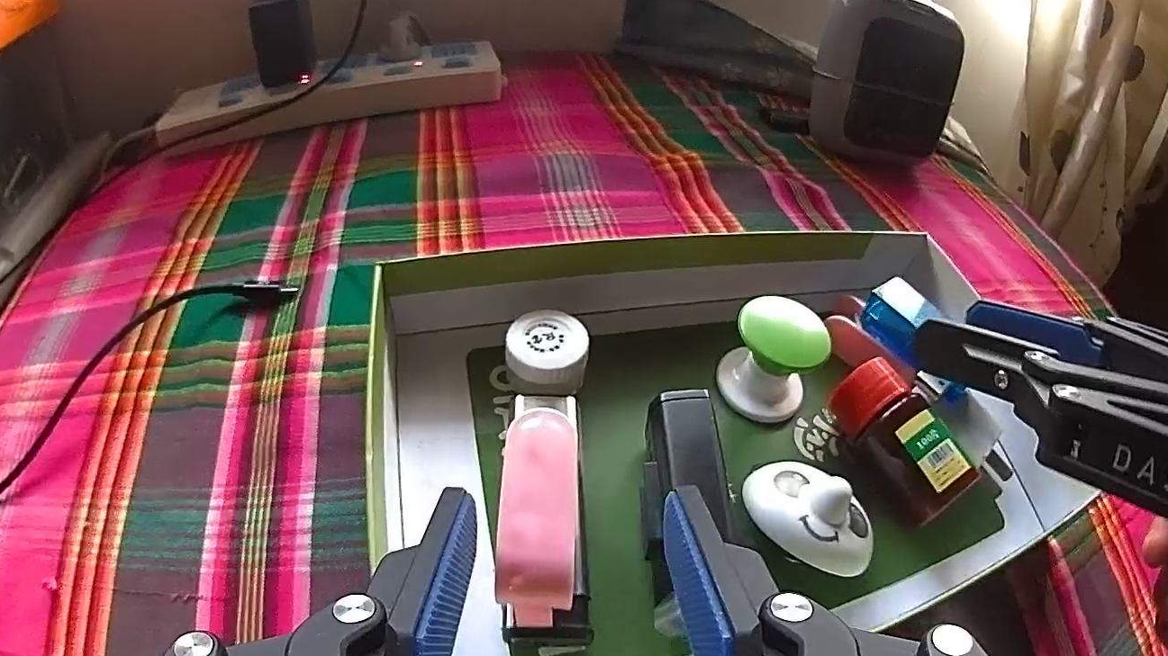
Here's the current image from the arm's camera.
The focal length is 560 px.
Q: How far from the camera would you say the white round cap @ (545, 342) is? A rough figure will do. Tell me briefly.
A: Looks like 18 centimetres.
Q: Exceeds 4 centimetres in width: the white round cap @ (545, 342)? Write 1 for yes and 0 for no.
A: 0
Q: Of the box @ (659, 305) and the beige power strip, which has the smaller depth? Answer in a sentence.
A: The nearer one is the box.
